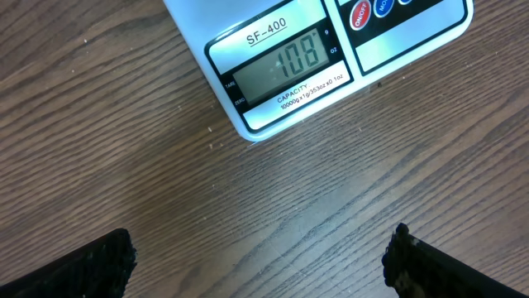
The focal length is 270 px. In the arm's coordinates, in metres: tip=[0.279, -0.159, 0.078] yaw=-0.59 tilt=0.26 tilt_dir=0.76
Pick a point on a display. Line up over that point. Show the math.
Display: pixel (282, 66)
Going straight down, the gripper lands at: (256, 174)
Error right in the image ≈ 0.013 m
Error up in the image ≈ 0.067 m
Image right, in the arm's axes = (cos(yaw), sin(yaw)) = (cos(-0.59), sin(-0.59)) = (0.831, -0.556)
Image up, in the arm's axes = (-sin(yaw), cos(yaw)) = (0.556, 0.831)
Move = error right × image right + error up × image up = 0.013 × (0.831, -0.556) + 0.067 × (0.556, 0.831) = (0.048, 0.048) m
Target = tip + move = (0.279, -0.159) + (0.048, 0.048) = (0.327, -0.111) m
Distance to move = √(0.048² + 0.048²) = 0.068 m
Lined up before moving (within 0.02 m)? 0.068 ≥ 0.02, so no
